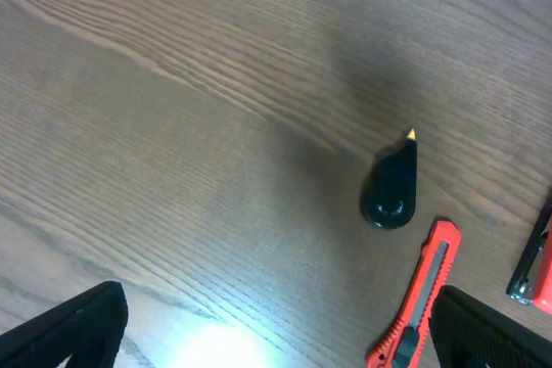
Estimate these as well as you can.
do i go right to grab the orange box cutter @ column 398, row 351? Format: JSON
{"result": true}
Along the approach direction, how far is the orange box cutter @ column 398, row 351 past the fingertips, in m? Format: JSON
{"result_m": 0.114}
